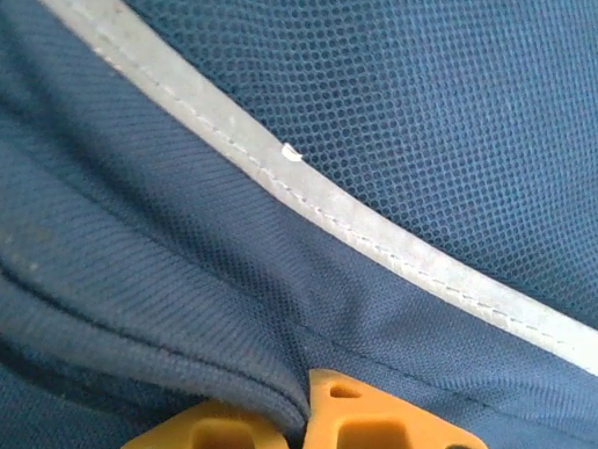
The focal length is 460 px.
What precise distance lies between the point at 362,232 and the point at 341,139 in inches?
0.78

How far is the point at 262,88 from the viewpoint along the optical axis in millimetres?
87

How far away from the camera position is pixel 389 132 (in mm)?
93

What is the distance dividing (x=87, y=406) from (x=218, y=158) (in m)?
0.051

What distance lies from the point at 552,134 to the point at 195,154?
3.30 inches

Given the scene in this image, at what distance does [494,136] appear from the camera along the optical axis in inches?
4.06

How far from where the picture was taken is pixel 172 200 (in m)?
0.078

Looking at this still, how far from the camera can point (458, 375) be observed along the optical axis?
107 mm

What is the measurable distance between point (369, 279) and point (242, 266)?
2.9 centimetres

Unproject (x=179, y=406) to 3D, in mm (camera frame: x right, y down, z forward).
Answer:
(-22, 34, 83)

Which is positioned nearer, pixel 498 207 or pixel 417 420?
pixel 417 420

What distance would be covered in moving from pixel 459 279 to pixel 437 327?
0.041 ft

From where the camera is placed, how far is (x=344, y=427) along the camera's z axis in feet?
0.232

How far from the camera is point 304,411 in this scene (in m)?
0.073

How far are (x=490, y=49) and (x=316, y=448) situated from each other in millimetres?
87

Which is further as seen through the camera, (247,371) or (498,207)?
(498,207)

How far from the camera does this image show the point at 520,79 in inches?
4.05

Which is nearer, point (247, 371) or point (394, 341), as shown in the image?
point (247, 371)

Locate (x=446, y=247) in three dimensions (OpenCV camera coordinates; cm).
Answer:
(3.4, 0.5, 10.4)

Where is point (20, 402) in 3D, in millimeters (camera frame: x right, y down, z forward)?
(-48, 30, 76)

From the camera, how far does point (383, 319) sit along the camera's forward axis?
10.0cm
